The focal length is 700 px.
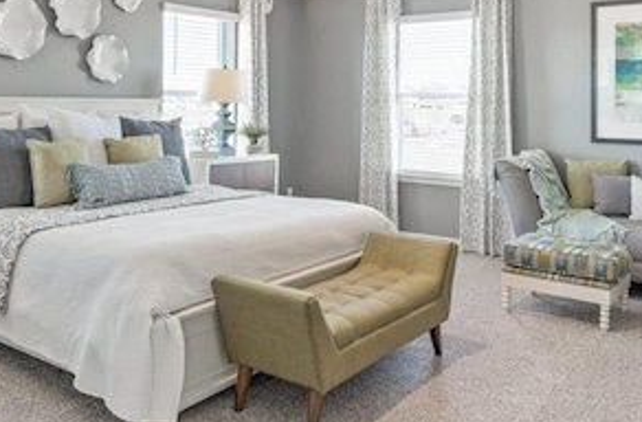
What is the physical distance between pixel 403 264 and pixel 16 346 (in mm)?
1917

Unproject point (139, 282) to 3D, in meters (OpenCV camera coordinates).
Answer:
(-0.71, 0.27, 2.73)

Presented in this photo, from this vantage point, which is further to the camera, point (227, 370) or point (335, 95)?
point (335, 95)

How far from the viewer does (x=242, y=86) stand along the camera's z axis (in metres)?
5.61

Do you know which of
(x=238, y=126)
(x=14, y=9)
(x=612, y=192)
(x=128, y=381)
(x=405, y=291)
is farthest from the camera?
(x=238, y=126)

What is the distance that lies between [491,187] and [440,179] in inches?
22.0

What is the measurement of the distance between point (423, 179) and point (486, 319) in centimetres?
238

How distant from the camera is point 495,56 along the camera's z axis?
19.2 feet

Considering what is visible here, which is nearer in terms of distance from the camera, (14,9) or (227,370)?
(227,370)

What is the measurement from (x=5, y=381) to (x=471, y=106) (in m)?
4.29

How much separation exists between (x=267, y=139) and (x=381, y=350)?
375 centimetres

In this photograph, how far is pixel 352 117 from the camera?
687 cm

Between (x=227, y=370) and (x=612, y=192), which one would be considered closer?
(x=227, y=370)

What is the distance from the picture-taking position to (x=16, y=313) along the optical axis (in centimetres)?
314

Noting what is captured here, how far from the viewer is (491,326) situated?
425 cm

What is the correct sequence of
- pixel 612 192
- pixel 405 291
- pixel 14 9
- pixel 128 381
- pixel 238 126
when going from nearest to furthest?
pixel 128 381, pixel 405 291, pixel 14 9, pixel 612 192, pixel 238 126

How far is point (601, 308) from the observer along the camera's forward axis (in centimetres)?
426

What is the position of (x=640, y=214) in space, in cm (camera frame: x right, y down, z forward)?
(214, 0, 501)

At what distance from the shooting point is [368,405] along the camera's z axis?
3.12m

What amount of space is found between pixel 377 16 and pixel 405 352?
3.68 m

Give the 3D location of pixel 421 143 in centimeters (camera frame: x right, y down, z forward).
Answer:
(91, -64, 658)

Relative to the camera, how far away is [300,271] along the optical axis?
349 cm

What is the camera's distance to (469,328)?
4196 millimetres
